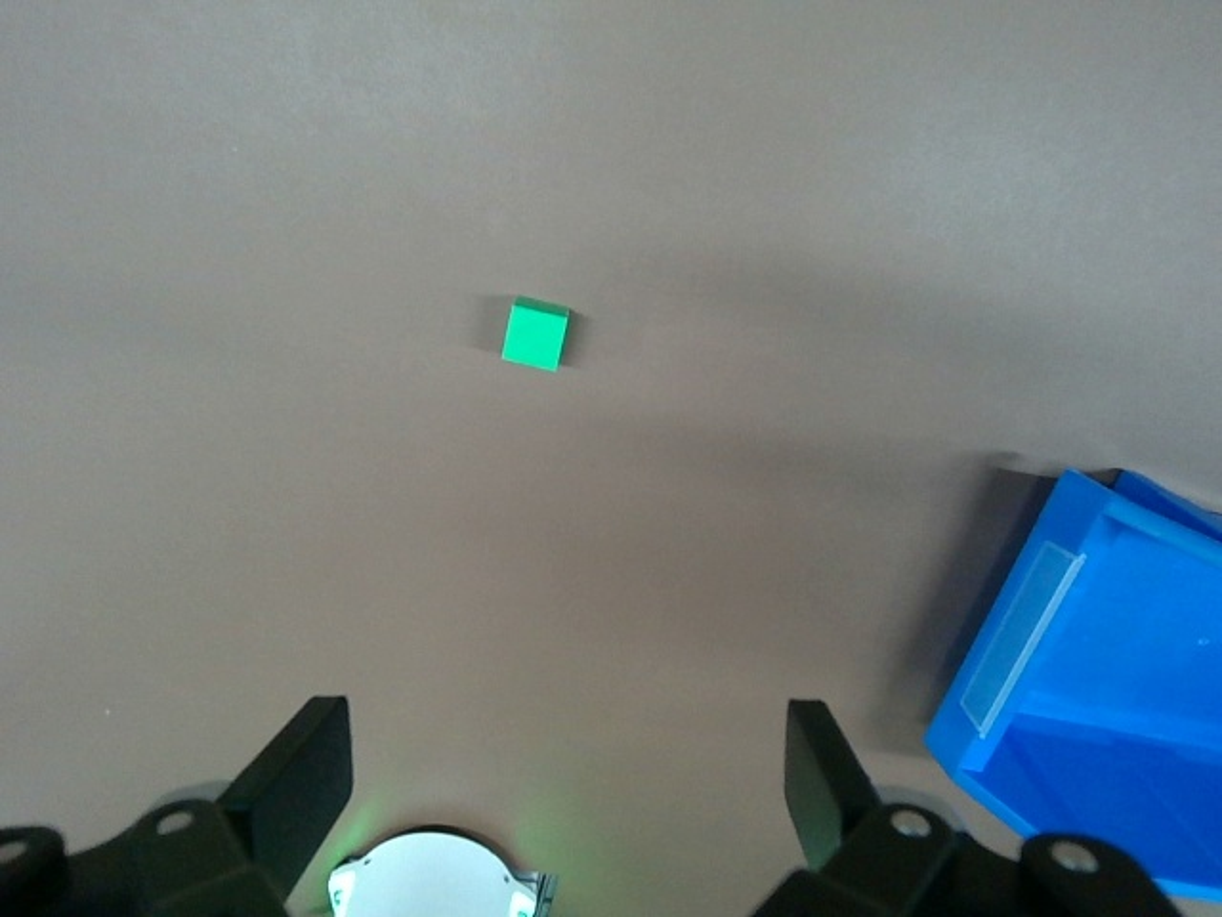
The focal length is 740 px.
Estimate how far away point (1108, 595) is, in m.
0.56
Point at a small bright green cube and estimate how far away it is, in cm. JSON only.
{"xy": [537, 329], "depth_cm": 45.4}
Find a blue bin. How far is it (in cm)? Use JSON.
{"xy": [1079, 715], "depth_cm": 61.0}
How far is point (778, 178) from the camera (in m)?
0.45
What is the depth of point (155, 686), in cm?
58.6
